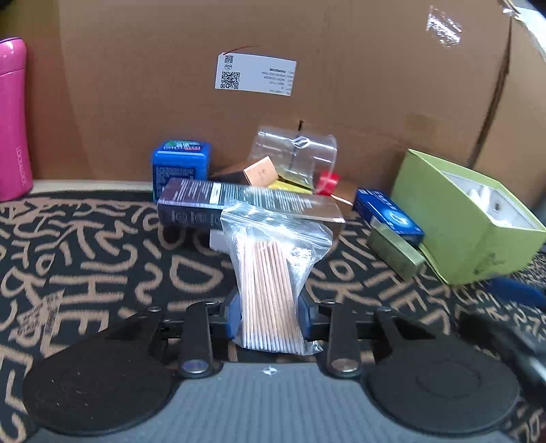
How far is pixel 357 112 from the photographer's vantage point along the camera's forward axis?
0.261 m

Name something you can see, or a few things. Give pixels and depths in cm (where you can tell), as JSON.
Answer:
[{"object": "small olive box", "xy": [396, 252], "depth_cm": 21.8}, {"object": "long dark box", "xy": [193, 195], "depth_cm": 18.3}, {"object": "blue packet", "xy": [389, 215], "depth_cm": 27.4}, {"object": "blue cube box", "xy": [181, 164], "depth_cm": 21.5}, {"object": "clear plastic cup", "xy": [297, 150]}]

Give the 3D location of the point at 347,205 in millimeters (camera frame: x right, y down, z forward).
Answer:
(79, -26, 249)

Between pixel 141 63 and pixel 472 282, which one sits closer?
pixel 141 63

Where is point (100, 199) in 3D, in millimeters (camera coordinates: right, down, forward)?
(-175, -34, 220)

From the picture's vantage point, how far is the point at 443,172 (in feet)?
1.000

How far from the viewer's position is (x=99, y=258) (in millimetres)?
163

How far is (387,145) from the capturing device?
0.963ft

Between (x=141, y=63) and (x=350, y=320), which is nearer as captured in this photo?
(x=350, y=320)

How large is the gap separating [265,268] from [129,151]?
0.214 m

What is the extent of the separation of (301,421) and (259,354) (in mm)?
93

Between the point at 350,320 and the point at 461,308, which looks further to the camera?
the point at 461,308

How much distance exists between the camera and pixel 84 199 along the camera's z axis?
21.5 cm

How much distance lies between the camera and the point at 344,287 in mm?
194

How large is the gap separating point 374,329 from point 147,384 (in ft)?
0.258

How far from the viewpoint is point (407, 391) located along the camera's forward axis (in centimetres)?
4.6

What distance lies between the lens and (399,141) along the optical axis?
11.52 inches

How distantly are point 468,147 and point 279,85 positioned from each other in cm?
33.3
